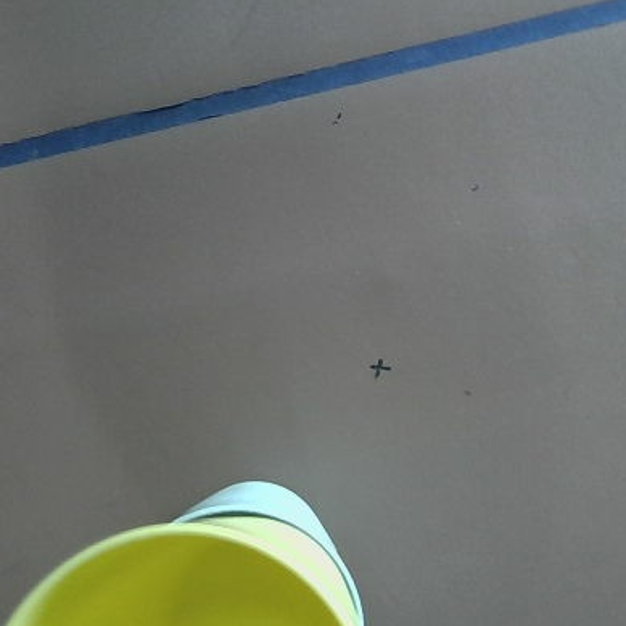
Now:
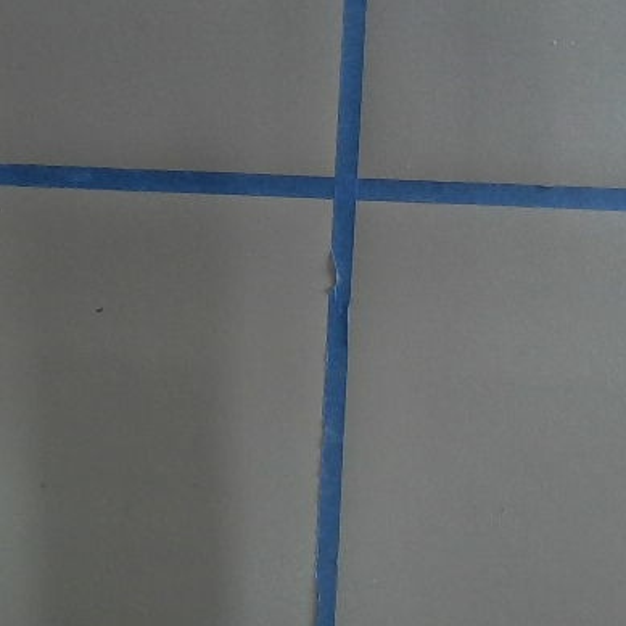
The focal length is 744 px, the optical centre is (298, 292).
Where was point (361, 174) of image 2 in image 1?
out of view
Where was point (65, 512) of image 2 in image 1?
[499, 415]
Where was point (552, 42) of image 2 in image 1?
out of view
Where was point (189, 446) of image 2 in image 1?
[612, 305]
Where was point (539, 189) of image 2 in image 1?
out of view
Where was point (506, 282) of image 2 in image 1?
out of view
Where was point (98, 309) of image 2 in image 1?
[474, 188]
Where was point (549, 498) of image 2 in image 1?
out of view
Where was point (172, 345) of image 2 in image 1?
[563, 202]
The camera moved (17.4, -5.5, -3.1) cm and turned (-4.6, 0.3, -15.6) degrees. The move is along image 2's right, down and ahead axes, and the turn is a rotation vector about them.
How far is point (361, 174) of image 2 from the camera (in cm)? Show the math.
Same point in image 1: out of view, so can't triangulate
Estimated depth: about 33.2 cm
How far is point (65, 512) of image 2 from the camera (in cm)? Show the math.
Same point in image 1: (499, 415)
Lens distortion: small
Corrected for the turn = (499, 415) rotated by (4.6, -0.3, 15.6) degrees = (460, 403)
Shift in x = 460 - 65 = 395 px
Pixels from centre = 460 - 298 = 162 px
Depth = (focal length * move right - pixels from centre * move ahead) / shift = (744 * 17.4 - 162 * (-3.1)) / 395 = (12945.6 - (-502.2)) / 395 = 13447.8 / 395 = 34.0 cm
